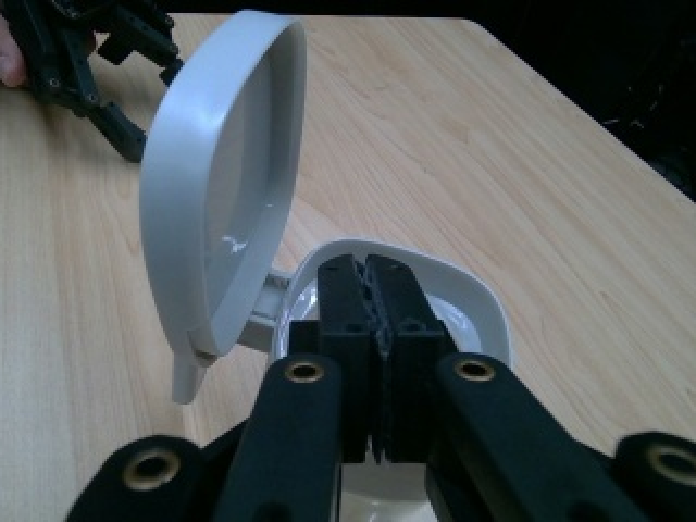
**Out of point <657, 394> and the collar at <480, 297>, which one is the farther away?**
No collar visible.

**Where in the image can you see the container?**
<481, 320>

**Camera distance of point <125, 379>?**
0.223 m.

